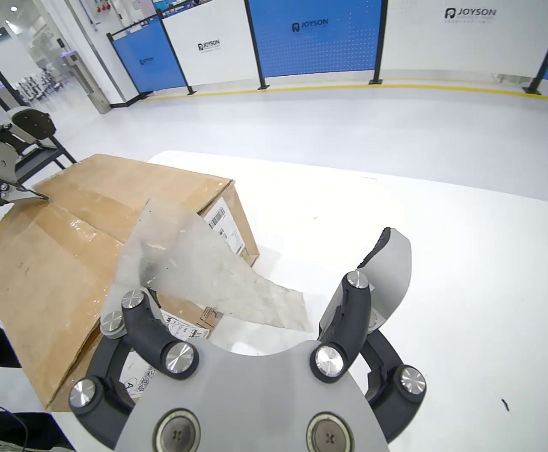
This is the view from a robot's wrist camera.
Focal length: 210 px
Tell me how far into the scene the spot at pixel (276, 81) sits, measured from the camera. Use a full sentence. The camera is separated from the spot at pixel (276, 81) by 267 centimetres.
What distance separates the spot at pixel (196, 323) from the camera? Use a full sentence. The distance between the lens and the spot at pixel (196, 323) is 25 centimetres.
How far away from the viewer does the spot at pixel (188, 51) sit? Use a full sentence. The range from the camera to the spot at pixel (188, 51) is 293 centimetres.
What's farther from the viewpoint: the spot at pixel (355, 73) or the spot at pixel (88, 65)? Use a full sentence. When the spot at pixel (355, 73) and the spot at pixel (88, 65) are compared by camera distance, the farther is the spot at pixel (88, 65).
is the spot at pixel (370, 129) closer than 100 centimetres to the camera no
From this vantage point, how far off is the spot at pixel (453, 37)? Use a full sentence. The spot at pixel (453, 37) sits 161 centimetres from the camera.
